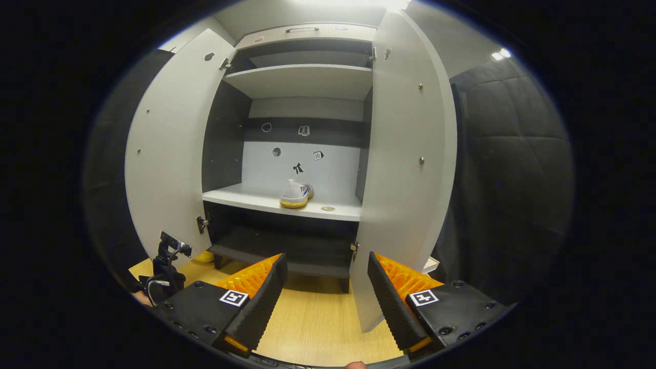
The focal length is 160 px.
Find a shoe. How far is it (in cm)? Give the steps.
Location: (299, 192)
Endpoints: (284, 191), (308, 199)
Span in the image = √((308 - 284)² + (199 - 191)²) = 25 px
Actual span ≈ 6.6 cm
Distance from the camera = focal length × actual span / span in the image = 160 × 6.6 / 25 = 42.2 cm
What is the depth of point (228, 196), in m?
0.430
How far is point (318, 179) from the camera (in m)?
0.655
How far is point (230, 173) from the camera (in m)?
0.558
